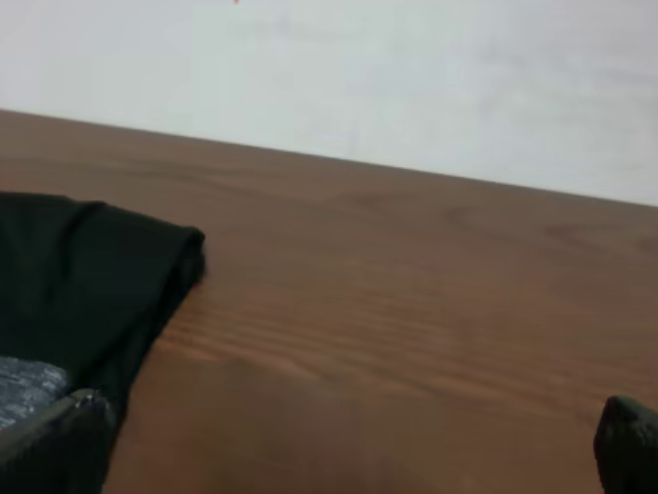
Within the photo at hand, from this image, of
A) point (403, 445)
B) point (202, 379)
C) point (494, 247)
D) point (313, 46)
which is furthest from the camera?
point (313, 46)

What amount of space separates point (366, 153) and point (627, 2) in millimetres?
311

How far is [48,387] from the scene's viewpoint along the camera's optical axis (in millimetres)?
250

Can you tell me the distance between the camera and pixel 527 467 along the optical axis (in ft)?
0.922

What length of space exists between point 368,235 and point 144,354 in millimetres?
227

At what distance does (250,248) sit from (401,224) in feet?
0.499

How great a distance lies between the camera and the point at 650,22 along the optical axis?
1.639 feet

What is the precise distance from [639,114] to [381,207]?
0.309m

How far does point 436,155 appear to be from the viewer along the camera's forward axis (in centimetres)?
60.4

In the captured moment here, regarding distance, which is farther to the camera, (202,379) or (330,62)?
(330,62)

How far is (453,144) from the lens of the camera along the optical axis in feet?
1.949

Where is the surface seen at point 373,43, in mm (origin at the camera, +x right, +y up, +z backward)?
(48, 221, -550)

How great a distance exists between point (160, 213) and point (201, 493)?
0.925 ft

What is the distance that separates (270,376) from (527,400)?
6.46 inches

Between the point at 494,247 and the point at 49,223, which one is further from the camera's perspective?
the point at 494,247

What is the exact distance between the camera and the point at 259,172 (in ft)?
1.861

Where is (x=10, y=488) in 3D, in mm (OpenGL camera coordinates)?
(-43, -33, -71)

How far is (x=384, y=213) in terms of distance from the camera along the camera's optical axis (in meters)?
0.515

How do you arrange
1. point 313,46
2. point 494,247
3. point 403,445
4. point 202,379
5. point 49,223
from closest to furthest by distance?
point 403,445, point 202,379, point 49,223, point 494,247, point 313,46

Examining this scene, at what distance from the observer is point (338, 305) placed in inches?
15.20

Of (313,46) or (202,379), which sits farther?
(313,46)

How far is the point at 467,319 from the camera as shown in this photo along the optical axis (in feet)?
1.264

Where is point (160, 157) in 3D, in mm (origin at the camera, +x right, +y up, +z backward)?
(-188, 101, -579)
